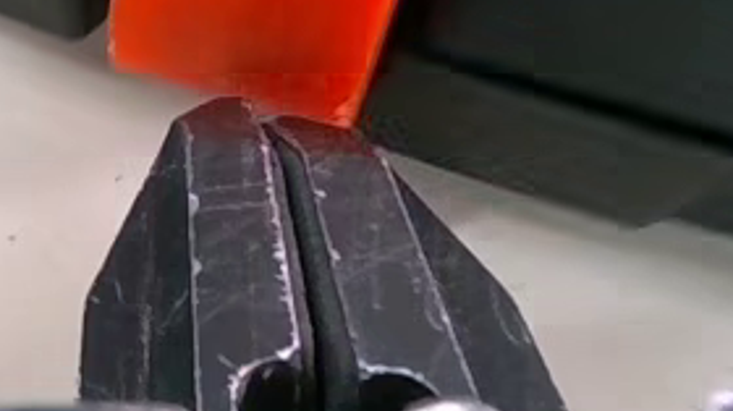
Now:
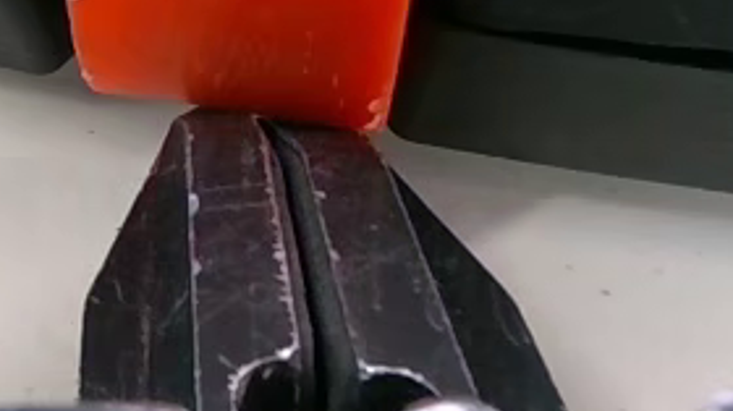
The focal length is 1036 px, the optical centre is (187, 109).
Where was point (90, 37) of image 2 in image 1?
[124, 18]
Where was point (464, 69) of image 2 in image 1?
[422, 88]
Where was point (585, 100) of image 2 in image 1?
[512, 129]
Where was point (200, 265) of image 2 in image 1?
on the gripper
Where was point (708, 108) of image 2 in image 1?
[606, 149]
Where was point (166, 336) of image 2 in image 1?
on the gripper
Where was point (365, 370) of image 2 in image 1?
on the gripper
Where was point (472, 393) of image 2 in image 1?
on the gripper
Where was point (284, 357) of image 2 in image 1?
on the gripper
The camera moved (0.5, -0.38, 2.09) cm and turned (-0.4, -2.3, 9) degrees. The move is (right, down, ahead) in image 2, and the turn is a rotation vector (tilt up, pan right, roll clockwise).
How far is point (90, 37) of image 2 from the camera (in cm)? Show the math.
Match in image 1: (124, 18)
Lens distortion: small
Corrected for the turn = (124, 18) rotated by (0.4, 2.3, -9) degrees = (151, 19)
Shift in x = 151 - 90 = 61 px
Pixels from centre = 151 - 187 = -36 px
Depth = (focal length * move right - pixels from centre * move ahead) / shift = (1036 * 0.5 - (-36) * 2.09) / 61 = (518 - (-75.24)) / 61 = 593.24 / 61 = 9.7 cm
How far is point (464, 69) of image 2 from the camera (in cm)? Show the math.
Match in image 1: (422, 88)
Lens distortion: small
Corrected for the turn = (422, 88) rotated by (0.4, 2.3, -9) degrees = (459, 40)
Shift in y = 40 - 69 = -29 px
Pixels from centre = 40 - 109 = -69 px
Depth = (focal length * move down - pixels from centre * move ahead) / shift = (1036 * (-0.38) - (-69) * 2.09) / (-29) = (-393.68 - (-144.21)) / (-29) = -249.47 / (-29) = 8.6 cm
